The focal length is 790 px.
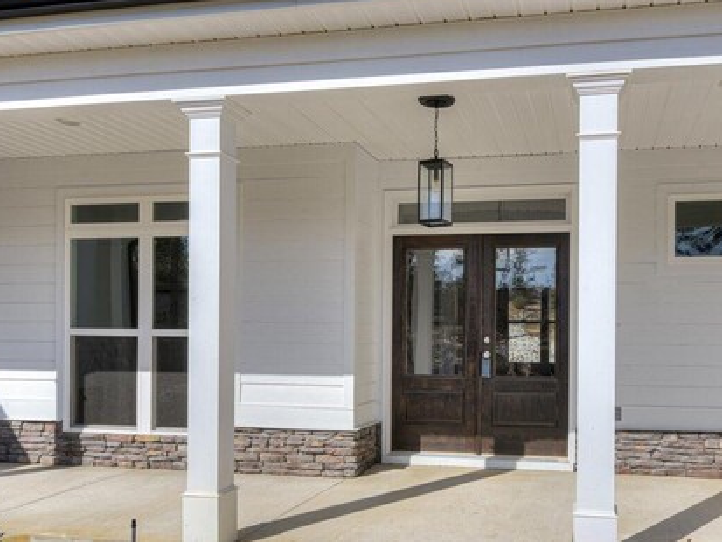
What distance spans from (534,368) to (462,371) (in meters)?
0.64

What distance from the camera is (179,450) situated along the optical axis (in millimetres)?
6982

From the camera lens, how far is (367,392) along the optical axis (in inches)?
275

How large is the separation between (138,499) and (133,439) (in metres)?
1.39

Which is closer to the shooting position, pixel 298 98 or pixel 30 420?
pixel 298 98

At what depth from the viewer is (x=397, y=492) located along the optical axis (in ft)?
19.7

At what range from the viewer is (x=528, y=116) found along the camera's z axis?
5739 millimetres

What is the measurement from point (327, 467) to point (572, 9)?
162 inches

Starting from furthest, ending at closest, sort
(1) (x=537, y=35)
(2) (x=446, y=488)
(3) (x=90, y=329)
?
(3) (x=90, y=329) → (2) (x=446, y=488) → (1) (x=537, y=35)

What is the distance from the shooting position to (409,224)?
7359 mm

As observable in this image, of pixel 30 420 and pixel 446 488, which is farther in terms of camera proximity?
pixel 30 420

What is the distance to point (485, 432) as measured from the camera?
23.3 feet

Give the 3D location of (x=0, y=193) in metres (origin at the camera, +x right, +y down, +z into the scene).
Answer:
(-3.45, -0.74, 7.66)

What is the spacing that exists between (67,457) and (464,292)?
397cm

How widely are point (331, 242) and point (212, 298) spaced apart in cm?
228

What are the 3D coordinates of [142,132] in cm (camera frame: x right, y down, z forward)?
(-177, -112, 646)

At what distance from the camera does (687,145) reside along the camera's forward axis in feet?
21.8

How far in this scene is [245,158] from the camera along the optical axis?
7069 mm

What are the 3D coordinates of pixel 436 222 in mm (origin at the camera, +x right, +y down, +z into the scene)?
(580, -368, 6088)

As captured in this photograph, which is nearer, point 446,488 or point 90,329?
point 446,488

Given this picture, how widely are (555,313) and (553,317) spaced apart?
0.04 meters

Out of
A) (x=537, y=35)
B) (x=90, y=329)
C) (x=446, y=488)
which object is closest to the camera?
(x=537, y=35)

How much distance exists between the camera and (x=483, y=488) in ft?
20.1
